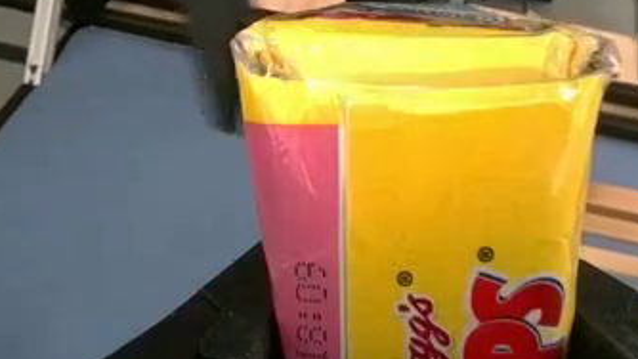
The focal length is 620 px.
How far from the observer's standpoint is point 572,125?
0.061m

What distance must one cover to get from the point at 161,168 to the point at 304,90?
0.603 m

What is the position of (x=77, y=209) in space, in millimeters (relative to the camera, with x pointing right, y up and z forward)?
(-232, -28, 615)

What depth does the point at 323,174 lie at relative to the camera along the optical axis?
0.064 metres

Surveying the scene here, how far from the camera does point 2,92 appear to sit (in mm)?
707

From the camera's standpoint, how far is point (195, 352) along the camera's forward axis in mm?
64

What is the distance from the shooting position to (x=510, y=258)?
65 mm

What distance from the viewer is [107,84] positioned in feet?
2.334

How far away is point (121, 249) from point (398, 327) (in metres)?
0.558

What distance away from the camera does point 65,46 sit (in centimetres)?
74.8

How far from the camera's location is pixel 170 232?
60.1cm

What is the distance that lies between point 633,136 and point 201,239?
47.5 centimetres

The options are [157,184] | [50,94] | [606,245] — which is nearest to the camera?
[606,245]

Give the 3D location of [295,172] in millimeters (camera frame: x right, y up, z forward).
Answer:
(-2, 1, 65)

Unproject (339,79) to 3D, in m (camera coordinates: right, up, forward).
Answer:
(0.002, 0.010, 0.064)

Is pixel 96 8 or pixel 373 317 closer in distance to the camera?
pixel 373 317

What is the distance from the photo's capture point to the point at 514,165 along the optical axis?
0.062 meters

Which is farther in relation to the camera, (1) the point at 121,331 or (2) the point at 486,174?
(1) the point at 121,331

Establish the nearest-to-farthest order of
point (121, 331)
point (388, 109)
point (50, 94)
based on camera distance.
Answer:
point (388, 109) < point (121, 331) < point (50, 94)

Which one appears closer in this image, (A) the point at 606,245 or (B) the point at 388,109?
(B) the point at 388,109

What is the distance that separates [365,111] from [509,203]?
0.018m

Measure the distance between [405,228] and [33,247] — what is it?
595 millimetres
